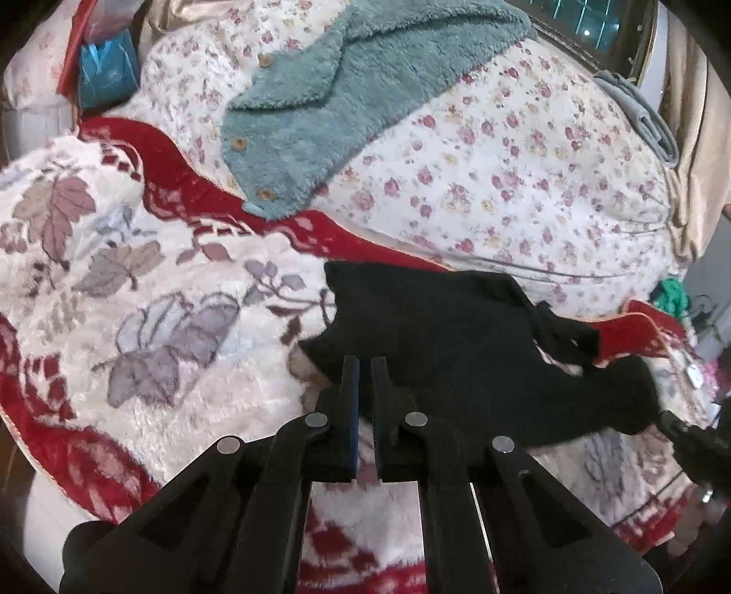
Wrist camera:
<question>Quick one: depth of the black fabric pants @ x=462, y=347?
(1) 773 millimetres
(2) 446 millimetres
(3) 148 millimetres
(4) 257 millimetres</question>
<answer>4</answer>
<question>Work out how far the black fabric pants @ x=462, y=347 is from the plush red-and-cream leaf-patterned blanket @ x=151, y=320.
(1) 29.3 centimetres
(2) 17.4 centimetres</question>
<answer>1</answer>
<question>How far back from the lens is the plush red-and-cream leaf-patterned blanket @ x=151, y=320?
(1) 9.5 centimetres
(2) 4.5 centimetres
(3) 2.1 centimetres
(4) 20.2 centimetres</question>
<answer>4</answer>
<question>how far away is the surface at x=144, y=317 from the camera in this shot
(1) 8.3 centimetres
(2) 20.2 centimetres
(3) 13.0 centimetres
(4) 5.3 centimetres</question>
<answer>2</answer>
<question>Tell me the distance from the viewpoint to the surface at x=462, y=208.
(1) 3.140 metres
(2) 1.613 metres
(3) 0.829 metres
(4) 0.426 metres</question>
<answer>4</answer>
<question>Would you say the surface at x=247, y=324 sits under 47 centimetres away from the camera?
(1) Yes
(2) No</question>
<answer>1</answer>
